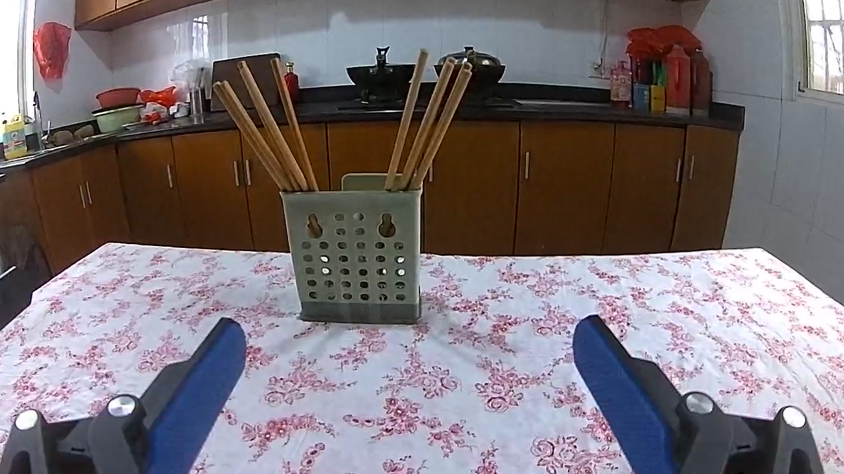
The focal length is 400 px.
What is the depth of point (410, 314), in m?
0.385
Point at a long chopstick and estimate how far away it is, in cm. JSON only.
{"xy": [223, 89], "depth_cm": 27.9}
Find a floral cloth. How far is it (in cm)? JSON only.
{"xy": [435, 471], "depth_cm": 21.6}
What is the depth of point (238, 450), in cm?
22.2
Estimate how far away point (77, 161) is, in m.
1.248
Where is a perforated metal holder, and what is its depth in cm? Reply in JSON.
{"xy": [356, 235], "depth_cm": 35.5}
